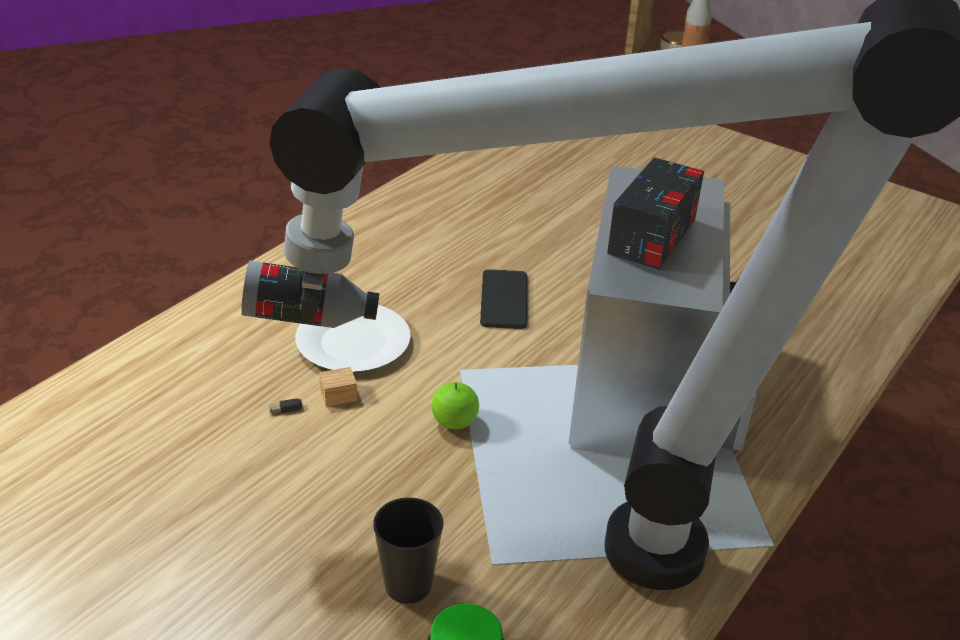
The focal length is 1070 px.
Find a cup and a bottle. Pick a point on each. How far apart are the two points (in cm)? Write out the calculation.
Cup: at (408, 531), depth ~ 118.3 cm
Bottle: at (286, 292), depth ~ 113.3 cm
Gap in the image plane ~ 29.1 cm
Depth gap = 118.3 - 113.3 = 5.0 cm
Distance = sqrt(gap in the image plane**2 + depth gap**2) = sqrt(29.1**2 + 5.0**2) = 29.5 cm
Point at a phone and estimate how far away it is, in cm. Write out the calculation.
Position in the image: (504, 299)
Edges: (481, 297), (526, 300)
Size in pixels = sqrt((526 - 481)**2 + (300 - 297)**2) = 45 px
True size ~ 6.8 cm
Distance from the camera = focal length * true size / size in pixels = 1070 * 6.8 / 45 = 161.7 cm
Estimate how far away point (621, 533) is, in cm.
121.9
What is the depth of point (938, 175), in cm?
362.1
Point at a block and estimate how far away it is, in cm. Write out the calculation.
Position in the image: (338, 386)
Edges: (320, 389), (356, 383)
Size in pixels = sqrt((356 - 320)**2 + (389 - 383)**2) = 36 px
True size ~ 4.8 cm
Distance from the camera = focal length * true size / size in pixels = 1070 * 4.8 / 36 = 142.7 cm
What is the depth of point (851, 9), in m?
3.944
